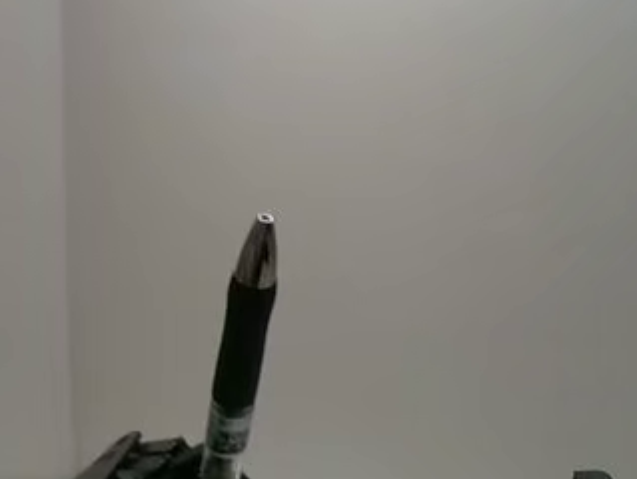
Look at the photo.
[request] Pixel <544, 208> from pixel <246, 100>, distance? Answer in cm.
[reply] About 33.0 centimetres.
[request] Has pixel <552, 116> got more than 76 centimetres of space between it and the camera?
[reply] No.
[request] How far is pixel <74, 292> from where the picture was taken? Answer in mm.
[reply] About 996 millimetres.
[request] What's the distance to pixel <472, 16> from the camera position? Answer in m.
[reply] About 0.634 metres.
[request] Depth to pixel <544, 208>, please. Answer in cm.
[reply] About 60.4 centimetres.
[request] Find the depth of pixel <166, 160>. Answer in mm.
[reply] About 880 millimetres.
